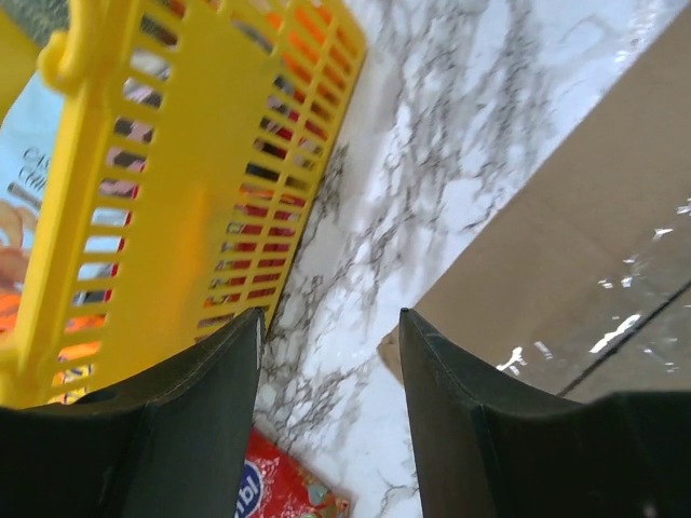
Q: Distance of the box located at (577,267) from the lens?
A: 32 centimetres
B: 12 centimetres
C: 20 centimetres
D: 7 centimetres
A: C
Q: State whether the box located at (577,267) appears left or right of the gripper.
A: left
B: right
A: B
